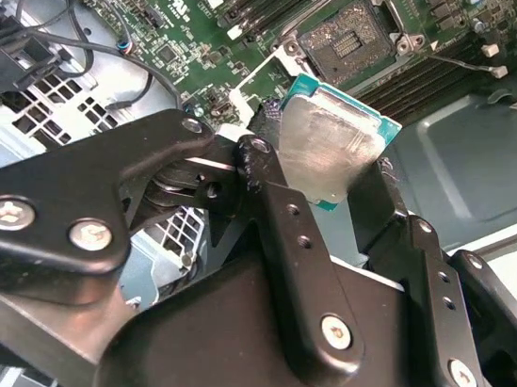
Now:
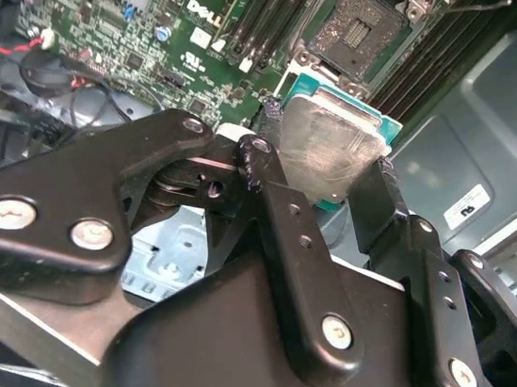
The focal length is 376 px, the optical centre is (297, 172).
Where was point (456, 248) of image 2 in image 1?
hidden
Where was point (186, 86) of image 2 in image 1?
[163, 29]
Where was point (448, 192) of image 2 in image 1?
hidden
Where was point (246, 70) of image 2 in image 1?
[233, 37]
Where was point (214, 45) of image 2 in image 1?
[210, 0]
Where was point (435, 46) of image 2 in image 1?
[409, 83]
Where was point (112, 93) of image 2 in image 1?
[75, 4]
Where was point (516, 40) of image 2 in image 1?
[474, 103]
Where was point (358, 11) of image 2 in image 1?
[356, 25]
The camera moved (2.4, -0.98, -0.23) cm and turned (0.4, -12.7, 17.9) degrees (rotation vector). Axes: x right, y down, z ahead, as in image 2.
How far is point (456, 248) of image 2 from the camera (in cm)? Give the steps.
In image 1: hidden, so can't triangulate
Estimated depth ≈ 22.1 cm
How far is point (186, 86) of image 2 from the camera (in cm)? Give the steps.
In image 1: (163, 29)
Lens distortion: small
Corrected for the turn = (163, 29) rotated by (-0.4, 12.7, -17.9) degrees = (216, 73)
Disparity in x = 216 - 186 = 30 px
Pixels from centre = 216 - 297 = -81 px
Depth = (focal length · move right - pixels from centre · move ahead) / disparity = (376 · 2.4 - (-81) · (-0.23)) / 30 = (902.4 - 18.63) / 30 = 883.77 / 30 = 29.5 cm
